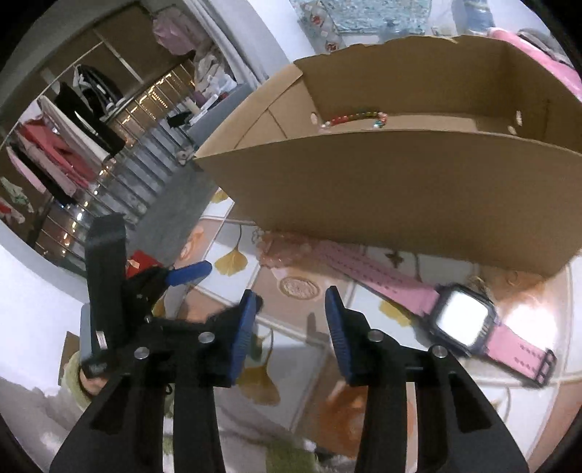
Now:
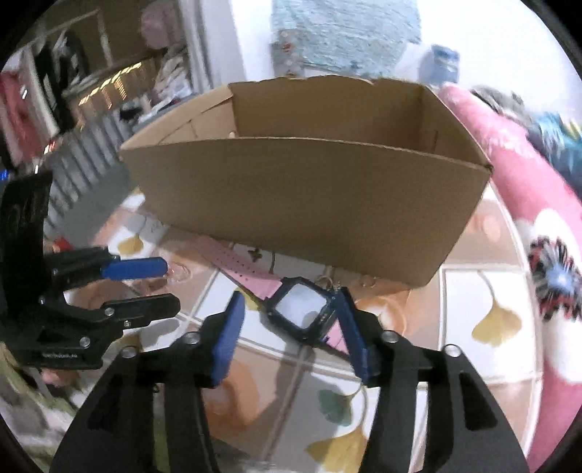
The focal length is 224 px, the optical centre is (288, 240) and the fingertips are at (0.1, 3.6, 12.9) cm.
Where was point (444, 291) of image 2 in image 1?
[570, 280]
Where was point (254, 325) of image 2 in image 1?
[409, 342]
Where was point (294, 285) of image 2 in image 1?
[452, 295]
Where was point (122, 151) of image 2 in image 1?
[198, 158]
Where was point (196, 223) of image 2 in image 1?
[302, 226]
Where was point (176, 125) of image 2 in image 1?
[256, 116]
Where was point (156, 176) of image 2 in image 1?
[247, 180]
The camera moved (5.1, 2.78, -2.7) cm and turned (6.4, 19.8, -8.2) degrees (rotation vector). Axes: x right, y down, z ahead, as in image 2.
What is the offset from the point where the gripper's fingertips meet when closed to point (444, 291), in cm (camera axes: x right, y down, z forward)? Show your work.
Match in image 1: (570, 280)
Lens distortion: too large to triangulate
Depth: about 14.5 cm
Right of the camera: about 12.6 cm
Down from the camera: about 4.0 cm
Offset = (right, down, depth) - fingertips = (12.6, 4.0, 14.5) - (0.1, 3.6, 12.9) = (12.5, 0.4, 1.6) cm
Would the fingertips close on that exact spot? no
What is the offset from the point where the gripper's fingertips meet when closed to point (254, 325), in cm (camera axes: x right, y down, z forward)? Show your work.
Match in image 1: (409, 342)
Lens distortion: too large to triangulate
Depth: about 16.1 cm
Right of the camera: about -2.6 cm
Down from the camera: about 6.4 cm
Offset = (right, down, depth) - fingertips = (-2.6, 6.4, 16.1) - (0.1, 3.6, 12.9) = (-2.7, 2.8, 3.2) cm
Would the fingertips close on that exact spot? no
